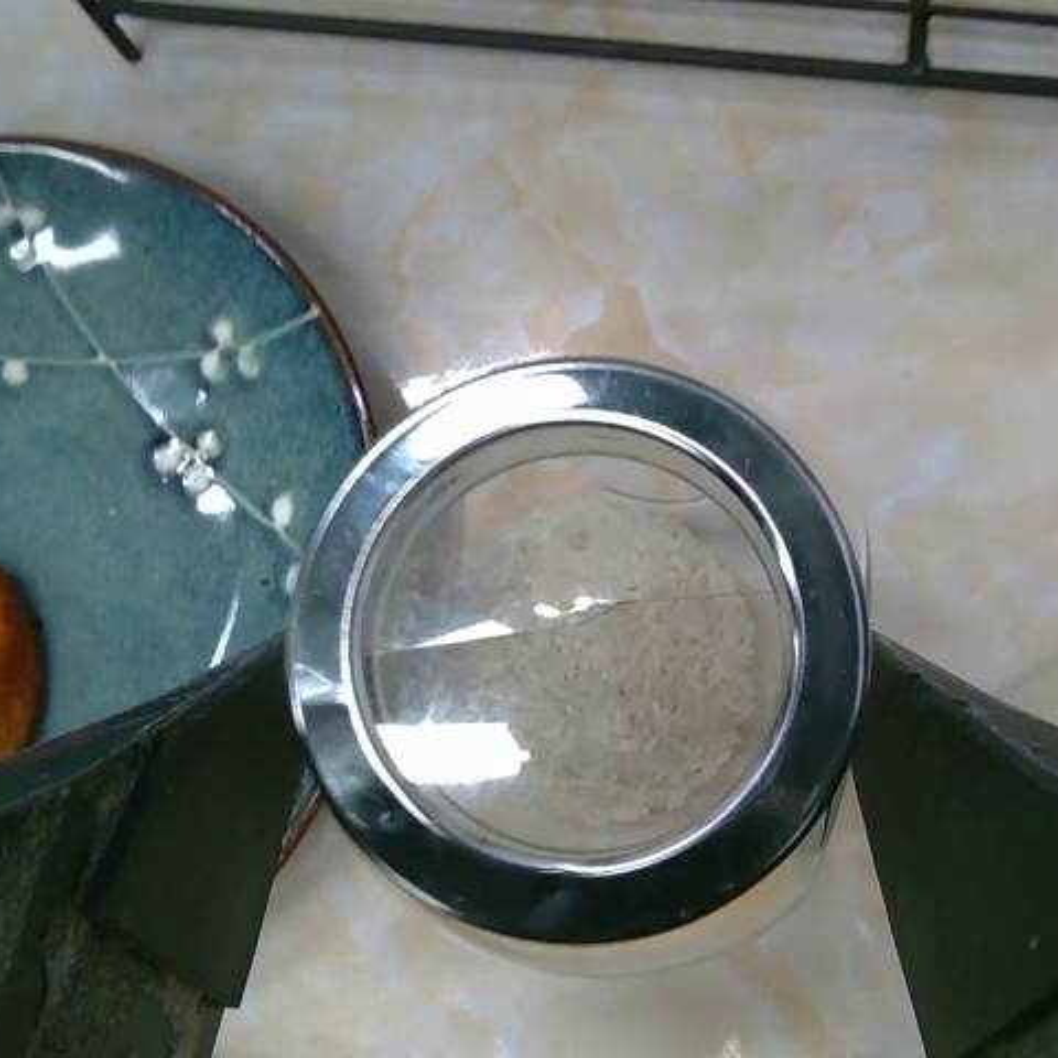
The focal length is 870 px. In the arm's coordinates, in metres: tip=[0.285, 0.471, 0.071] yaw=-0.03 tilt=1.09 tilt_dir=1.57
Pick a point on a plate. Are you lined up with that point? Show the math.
Plate: pixel (131, 413)
Where the gripper would land, going straight down: (577, 653)
Offset right in the picture ≈ -0.115 m
Offset up in the picture ≈ 0.063 m
Picture right, in the arm's axes = (cos(yaw), sin(yaw)) = (cos(-0.03), sin(-0.03)) = (1.000, -0.030)
Picture up, in the arm's axes = (-sin(yaw), cos(yaw)) = (0.030, 1.000)
Move = offset right × picture right + offset up × picture up = -0.115 × (1.000, -0.030) + 0.063 × (0.030, 1.000) = (-0.113, 0.066) m
Goal = tip + move = (0.285, 0.471) + (-0.113, 0.066) = (0.172, 0.537) m
Length of the move = √((-0.113)² + 0.066²) = 0.131 m
Lined up (within 0.02 m)? 0.131 ≥ 0.02, so no
